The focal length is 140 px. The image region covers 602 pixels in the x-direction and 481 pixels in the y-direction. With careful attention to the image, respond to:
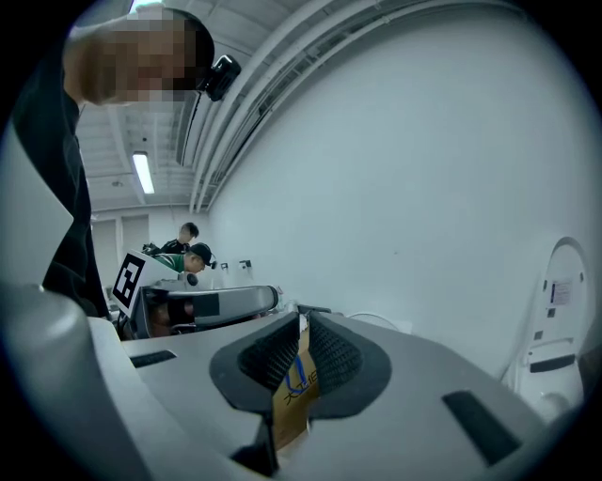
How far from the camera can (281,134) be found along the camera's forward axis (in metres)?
1.249

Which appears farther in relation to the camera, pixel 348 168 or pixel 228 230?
pixel 228 230

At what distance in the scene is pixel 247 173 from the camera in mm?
1782

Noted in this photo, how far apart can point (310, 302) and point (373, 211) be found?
0.866 m

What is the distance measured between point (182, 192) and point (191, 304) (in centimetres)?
417.7

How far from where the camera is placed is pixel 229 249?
2467 mm

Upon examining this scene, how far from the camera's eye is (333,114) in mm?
833

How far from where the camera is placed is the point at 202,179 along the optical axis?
2.365 meters

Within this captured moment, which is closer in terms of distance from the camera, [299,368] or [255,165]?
[299,368]

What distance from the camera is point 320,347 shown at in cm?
8.8

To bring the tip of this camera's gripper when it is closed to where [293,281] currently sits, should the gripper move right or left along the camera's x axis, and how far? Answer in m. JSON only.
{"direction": "left", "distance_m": 0.092}

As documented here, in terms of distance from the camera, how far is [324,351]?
0.083m

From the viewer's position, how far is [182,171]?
2.140m

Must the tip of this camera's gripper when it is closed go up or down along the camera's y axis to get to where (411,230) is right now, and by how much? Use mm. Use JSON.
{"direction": "up", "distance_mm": 109}

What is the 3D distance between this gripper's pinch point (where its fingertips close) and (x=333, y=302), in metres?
1.003

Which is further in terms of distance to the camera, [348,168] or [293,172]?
[293,172]

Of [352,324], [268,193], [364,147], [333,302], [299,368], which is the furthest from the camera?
[268,193]

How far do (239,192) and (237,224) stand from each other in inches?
20.01

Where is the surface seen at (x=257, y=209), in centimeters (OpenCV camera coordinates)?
(-55.9, -38.2, 165.2)

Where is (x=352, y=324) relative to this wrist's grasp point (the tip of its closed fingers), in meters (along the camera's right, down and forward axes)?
(0.038, 0.001, -0.024)

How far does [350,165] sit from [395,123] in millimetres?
372

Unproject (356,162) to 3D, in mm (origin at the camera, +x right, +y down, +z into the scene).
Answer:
(324, -487, 787)

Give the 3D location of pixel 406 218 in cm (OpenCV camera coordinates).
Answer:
(52.6, -11.8, 63.0)

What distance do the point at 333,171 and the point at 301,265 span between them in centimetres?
77.7

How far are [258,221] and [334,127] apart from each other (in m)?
1.252

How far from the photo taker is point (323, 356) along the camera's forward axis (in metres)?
0.083

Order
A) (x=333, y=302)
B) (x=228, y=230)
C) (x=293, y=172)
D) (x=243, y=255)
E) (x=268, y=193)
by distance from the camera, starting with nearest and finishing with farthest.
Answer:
(x=333, y=302)
(x=293, y=172)
(x=268, y=193)
(x=243, y=255)
(x=228, y=230)
